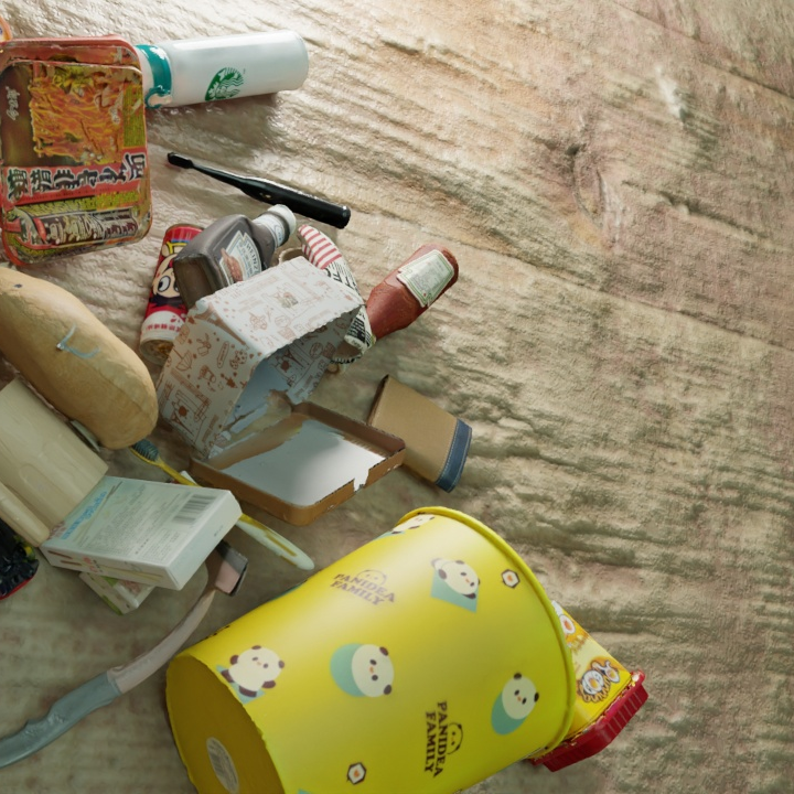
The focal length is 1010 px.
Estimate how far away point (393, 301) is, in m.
1.05
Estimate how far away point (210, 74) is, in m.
1.04
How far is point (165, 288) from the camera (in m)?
0.93
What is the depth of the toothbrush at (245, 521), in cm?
85.3
